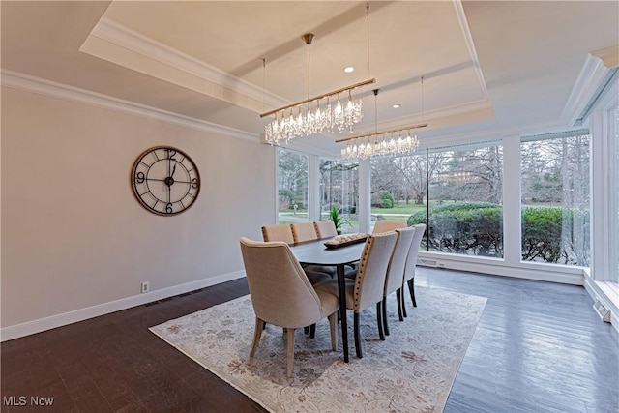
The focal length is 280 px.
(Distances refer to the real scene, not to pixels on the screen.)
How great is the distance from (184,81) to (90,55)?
76cm

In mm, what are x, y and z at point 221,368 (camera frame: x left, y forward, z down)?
(689, 2152, 1258)

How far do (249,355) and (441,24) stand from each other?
3.15 meters

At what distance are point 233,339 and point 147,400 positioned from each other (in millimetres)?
849

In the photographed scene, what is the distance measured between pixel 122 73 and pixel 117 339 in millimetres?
2475

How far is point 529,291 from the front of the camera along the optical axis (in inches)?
153

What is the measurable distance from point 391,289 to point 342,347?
2.32 feet

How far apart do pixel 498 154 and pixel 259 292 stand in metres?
4.99

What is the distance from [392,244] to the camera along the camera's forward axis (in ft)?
7.91

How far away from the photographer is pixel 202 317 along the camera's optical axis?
3.07 meters

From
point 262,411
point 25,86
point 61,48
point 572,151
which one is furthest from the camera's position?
point 572,151

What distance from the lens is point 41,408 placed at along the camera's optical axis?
68.6 inches

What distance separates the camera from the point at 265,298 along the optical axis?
81.4 inches

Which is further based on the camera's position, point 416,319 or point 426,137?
point 426,137

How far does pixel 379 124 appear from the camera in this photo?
16.4 feet

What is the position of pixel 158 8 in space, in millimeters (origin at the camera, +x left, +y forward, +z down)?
(1121, 2047, -1468)

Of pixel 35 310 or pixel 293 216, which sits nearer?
pixel 35 310

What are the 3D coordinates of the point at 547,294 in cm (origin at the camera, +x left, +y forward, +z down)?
(-323, 375, 119)

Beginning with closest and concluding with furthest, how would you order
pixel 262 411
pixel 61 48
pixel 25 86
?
1. pixel 262 411
2. pixel 61 48
3. pixel 25 86

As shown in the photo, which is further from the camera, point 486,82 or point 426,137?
point 426,137

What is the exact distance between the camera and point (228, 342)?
2531 millimetres

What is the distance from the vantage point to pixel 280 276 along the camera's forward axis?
75.7 inches

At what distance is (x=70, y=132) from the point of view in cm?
293
